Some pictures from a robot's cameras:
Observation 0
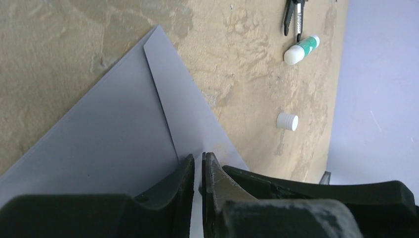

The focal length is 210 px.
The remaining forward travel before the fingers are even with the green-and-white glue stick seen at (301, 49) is 139 mm.
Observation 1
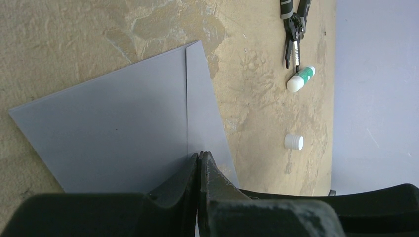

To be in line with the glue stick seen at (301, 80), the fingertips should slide 123 mm right.
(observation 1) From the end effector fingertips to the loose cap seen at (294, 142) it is 182 mm.
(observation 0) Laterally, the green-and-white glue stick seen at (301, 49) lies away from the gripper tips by 110 mm right.
